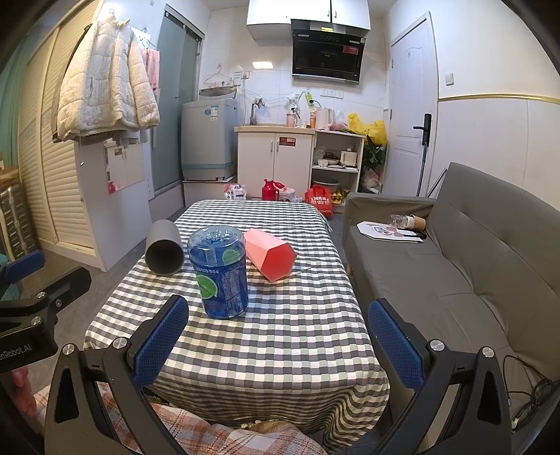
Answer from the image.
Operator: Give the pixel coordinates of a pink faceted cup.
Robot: <269, 253>
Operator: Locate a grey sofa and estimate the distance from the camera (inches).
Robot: <455, 273>, 27.6 inches
